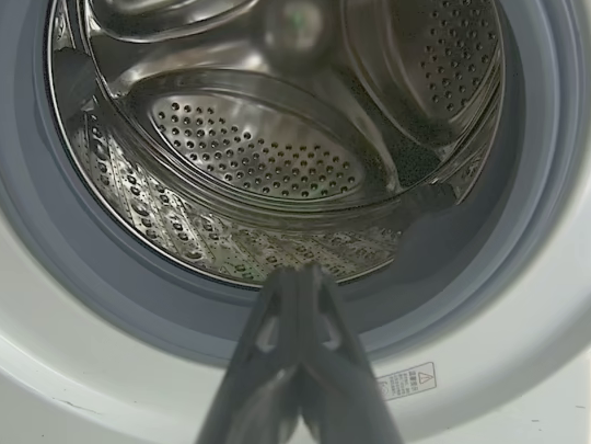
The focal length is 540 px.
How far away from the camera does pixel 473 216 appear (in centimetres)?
35.4

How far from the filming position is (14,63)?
30.1 cm

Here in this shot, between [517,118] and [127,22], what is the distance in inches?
20.34

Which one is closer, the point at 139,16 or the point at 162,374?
the point at 162,374

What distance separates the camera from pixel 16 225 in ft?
1.130

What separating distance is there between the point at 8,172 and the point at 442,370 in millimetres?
316

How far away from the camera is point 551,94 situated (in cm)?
28.0

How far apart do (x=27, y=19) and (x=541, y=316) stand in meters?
0.358

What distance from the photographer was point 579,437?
1.263 feet

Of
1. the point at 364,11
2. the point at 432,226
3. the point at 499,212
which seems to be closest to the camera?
the point at 499,212

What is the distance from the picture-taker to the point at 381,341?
0.372 m

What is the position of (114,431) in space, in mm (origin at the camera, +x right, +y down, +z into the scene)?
(-139, 160, 406)

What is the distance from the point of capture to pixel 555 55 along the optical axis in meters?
0.274

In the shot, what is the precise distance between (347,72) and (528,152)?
403 millimetres

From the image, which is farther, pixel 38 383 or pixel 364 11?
pixel 364 11

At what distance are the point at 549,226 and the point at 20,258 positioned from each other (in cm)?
34.0

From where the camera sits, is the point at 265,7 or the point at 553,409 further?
the point at 265,7

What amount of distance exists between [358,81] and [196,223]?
0.270m

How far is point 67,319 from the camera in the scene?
38.4 cm

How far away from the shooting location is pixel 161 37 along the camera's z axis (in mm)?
663

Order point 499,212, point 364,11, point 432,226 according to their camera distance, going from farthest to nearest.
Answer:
point 364,11 → point 432,226 → point 499,212

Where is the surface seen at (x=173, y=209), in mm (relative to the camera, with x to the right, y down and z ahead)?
(-155, -14, 691)

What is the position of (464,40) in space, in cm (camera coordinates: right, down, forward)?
(19.7, -21.2, 63.5)
